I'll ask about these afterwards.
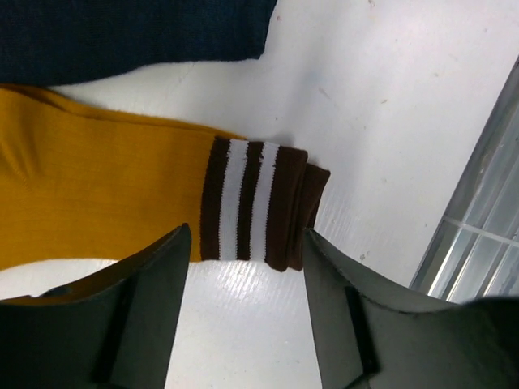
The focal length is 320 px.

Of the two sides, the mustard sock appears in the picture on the left.
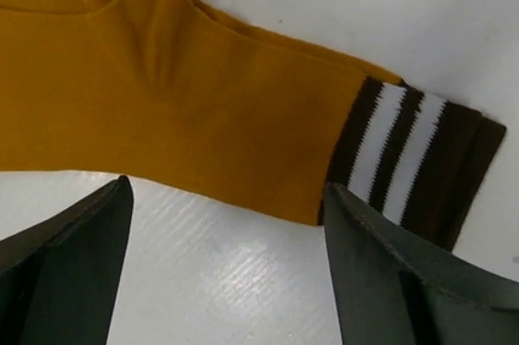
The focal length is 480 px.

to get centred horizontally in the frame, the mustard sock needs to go right.
